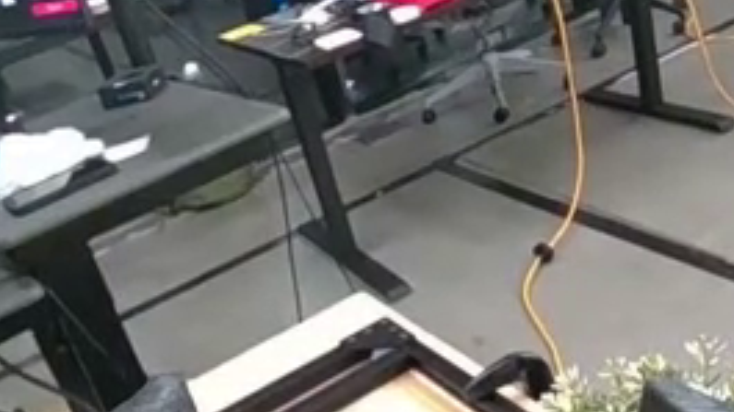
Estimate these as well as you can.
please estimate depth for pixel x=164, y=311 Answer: 309.3 cm.
